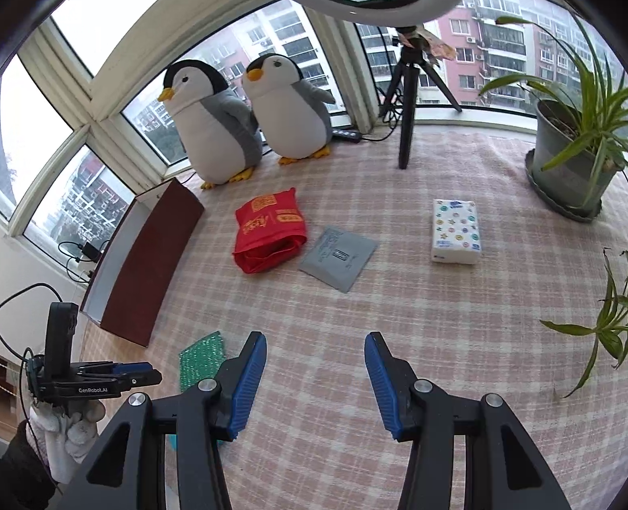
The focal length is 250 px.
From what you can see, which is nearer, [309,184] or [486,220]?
[486,220]

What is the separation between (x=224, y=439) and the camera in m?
0.057

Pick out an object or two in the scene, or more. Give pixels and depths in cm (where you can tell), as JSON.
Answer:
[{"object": "flat grey pouch", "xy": [337, 258], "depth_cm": 29.5}, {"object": "potted spider plant", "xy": [571, 155]}, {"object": "black tripod", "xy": [406, 102], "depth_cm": 28.4}, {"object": "white patterned tissue pack", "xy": [454, 232], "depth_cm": 23.2}]

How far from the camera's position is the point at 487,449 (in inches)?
1.56

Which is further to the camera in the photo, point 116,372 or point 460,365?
point 116,372

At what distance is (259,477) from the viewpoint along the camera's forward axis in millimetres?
183

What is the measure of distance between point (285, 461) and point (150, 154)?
2.900 ft

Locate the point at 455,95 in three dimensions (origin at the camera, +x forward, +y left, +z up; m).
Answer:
(0.337, -0.260, 0.303)

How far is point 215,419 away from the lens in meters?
0.060

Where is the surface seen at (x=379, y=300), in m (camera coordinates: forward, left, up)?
(0.254, -0.069, -0.048)

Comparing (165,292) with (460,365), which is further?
(165,292)

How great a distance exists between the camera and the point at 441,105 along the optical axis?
37.2 centimetres

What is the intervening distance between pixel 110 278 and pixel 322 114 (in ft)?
1.828

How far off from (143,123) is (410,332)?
0.871 m

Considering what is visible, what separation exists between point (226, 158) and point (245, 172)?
52 millimetres

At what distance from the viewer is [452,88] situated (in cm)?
33.1

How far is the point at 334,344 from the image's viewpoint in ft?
0.805

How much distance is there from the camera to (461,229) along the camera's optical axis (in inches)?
9.07
